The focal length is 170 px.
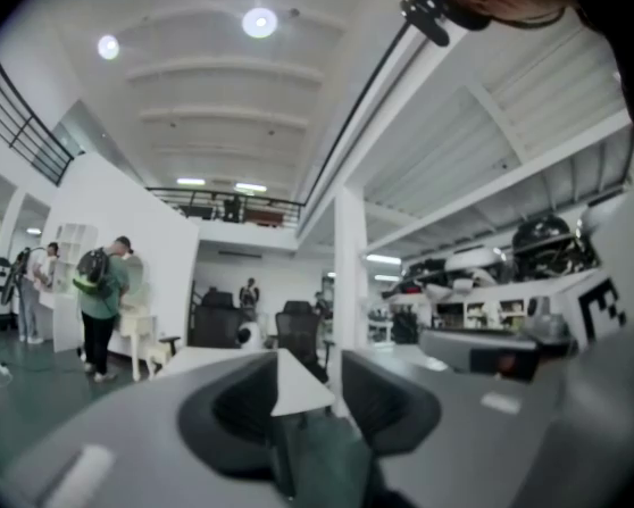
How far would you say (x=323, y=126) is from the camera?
3.556 meters

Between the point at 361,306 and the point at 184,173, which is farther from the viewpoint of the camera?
the point at 184,173

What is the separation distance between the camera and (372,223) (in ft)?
9.839

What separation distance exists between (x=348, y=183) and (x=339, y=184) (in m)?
0.164

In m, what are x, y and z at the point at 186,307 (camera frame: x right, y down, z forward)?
(-1.658, 0.661, 1.788)

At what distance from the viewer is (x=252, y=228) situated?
3688mm

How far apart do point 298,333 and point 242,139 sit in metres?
5.870

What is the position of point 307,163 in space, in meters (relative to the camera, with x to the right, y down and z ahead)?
(-0.254, -2.580, 4.587)

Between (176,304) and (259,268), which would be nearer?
(176,304)

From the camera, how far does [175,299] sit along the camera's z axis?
1.750 meters

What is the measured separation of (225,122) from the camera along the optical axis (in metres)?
4.028

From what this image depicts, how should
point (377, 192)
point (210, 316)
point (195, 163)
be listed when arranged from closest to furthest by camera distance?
1. point (210, 316)
2. point (377, 192)
3. point (195, 163)

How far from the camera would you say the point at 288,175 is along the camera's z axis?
6.456 metres

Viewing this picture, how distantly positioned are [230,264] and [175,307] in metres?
2.729

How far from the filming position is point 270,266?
15.472 ft

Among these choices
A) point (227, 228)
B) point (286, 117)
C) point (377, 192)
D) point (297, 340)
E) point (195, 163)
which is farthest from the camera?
point (195, 163)

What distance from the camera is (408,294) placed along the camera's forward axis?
91.9cm

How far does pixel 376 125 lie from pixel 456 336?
5.352 ft

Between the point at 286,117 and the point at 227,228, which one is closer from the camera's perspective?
the point at 227,228

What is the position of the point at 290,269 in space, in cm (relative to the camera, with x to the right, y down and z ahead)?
(-77.0, 45.8, 488.7)

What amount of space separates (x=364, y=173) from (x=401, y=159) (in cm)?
57.4

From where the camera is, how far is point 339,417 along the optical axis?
3.747 ft

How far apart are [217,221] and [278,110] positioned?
11.529 feet
